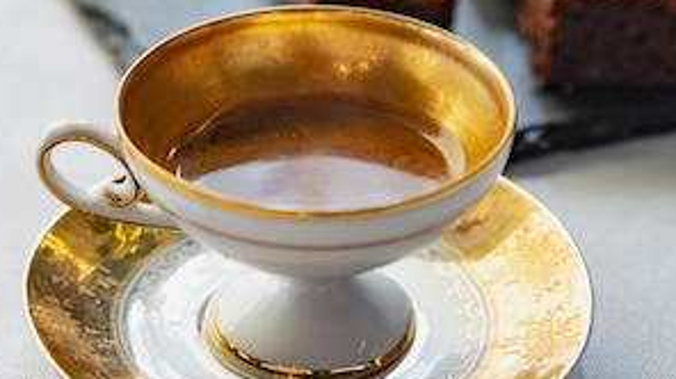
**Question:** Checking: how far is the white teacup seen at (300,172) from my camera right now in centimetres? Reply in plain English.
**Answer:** The camera sees the white teacup seen at (300,172) at a depth of 47.3cm.

